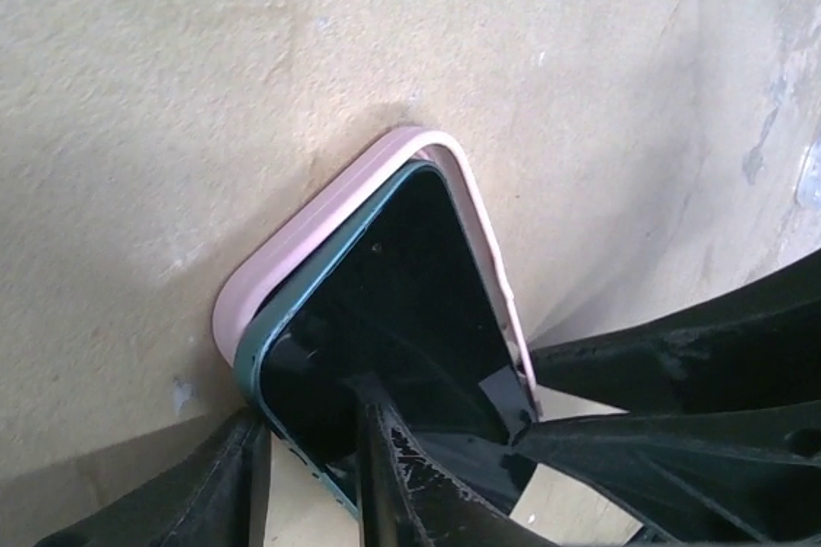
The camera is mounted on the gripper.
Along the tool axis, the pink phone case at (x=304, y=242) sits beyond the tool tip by 2.1 cm.
